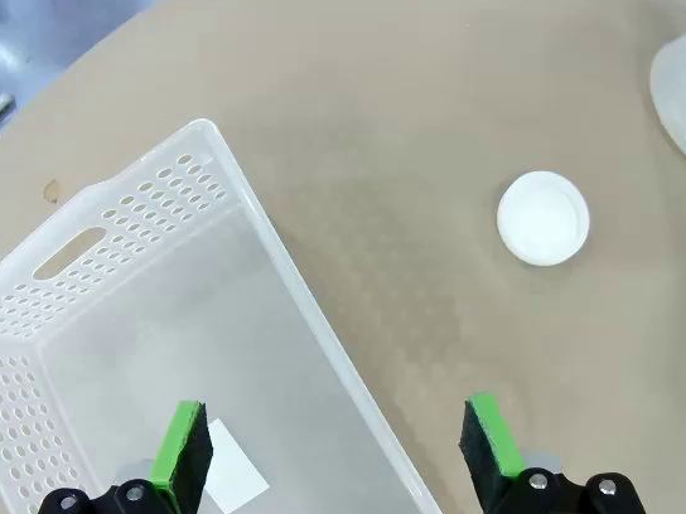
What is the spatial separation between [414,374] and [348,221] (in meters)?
0.094

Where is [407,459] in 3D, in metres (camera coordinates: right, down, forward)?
(0.036, 0.111, 0.233)

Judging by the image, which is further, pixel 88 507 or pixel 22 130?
pixel 22 130

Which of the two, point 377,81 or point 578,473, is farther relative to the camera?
point 377,81

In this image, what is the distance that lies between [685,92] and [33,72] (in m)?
1.940

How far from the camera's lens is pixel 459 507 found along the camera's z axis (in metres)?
0.225

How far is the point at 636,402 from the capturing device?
225 millimetres

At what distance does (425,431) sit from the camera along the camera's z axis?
0.235 meters

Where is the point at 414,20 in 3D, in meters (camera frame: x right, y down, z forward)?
(0.049, -0.162, 0.281)

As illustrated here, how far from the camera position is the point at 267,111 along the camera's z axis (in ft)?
0.910

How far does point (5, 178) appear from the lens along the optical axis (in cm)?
29.2

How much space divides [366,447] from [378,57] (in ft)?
0.783

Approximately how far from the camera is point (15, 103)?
1.371 metres

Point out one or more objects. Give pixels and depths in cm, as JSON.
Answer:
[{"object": "perforated white basket", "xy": [124, 213], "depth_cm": 21.4}]

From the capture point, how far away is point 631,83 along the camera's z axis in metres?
0.261

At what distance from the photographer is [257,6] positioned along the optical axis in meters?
0.295

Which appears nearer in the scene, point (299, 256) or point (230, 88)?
point (299, 256)

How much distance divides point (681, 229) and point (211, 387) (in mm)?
312
